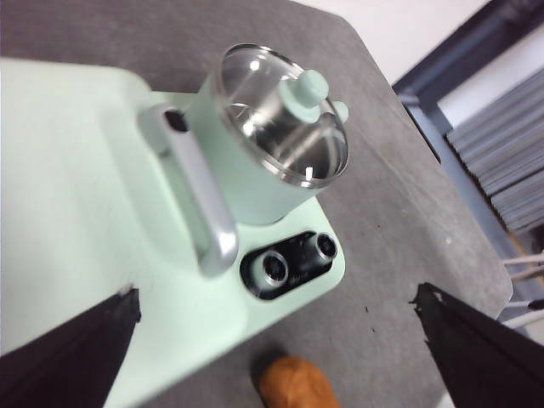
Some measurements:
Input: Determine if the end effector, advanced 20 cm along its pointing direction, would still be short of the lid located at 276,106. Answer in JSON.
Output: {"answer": true}
